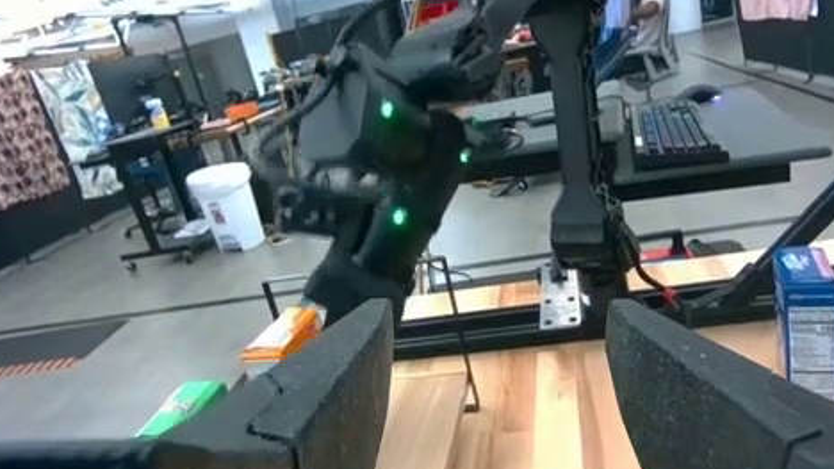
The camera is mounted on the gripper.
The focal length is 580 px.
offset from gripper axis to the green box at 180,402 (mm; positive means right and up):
(-213, -219)
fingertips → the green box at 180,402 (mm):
404
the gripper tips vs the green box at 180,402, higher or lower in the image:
higher
